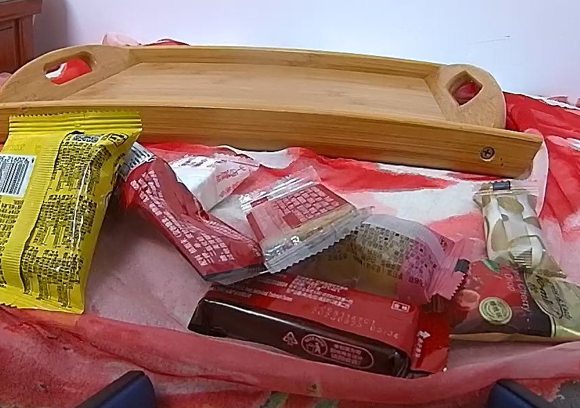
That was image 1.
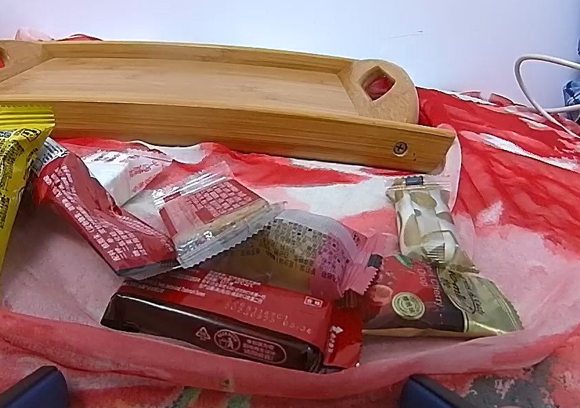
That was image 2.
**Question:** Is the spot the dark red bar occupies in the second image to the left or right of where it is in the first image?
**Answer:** left

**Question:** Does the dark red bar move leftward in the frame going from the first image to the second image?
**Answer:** yes

